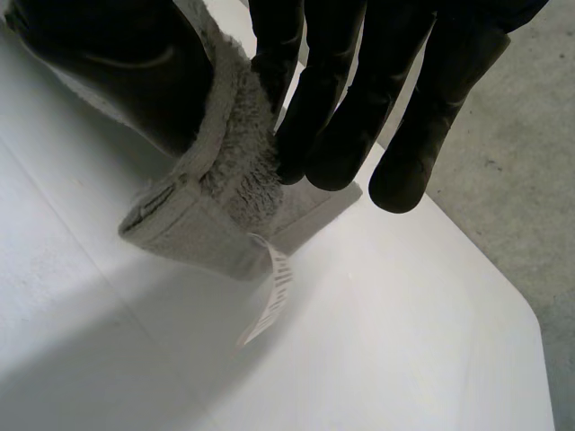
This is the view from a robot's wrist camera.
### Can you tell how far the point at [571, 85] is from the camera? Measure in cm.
48

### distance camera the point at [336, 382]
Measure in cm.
24

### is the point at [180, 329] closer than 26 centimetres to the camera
Yes

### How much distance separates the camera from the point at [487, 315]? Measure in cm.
45

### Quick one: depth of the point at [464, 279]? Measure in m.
0.48

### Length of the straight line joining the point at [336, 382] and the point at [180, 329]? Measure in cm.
11

